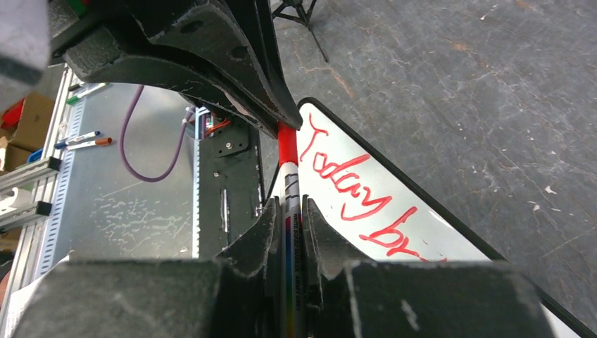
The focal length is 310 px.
From the camera's point of view, which is nearer: the spot at (461, 158) or the spot at (114, 63)? Answer: For the spot at (461, 158) versus the spot at (114, 63), closer to the camera is the spot at (114, 63).
Looking at this photo, what's the depth of the spot at (200, 172)? Answer: The camera's distance to the spot at (200, 172) comes out to 534 mm.
Looking at this photo, what's the depth of the spot at (284, 201)? Answer: Looking through the camera, the spot at (284, 201) is about 133 mm away.
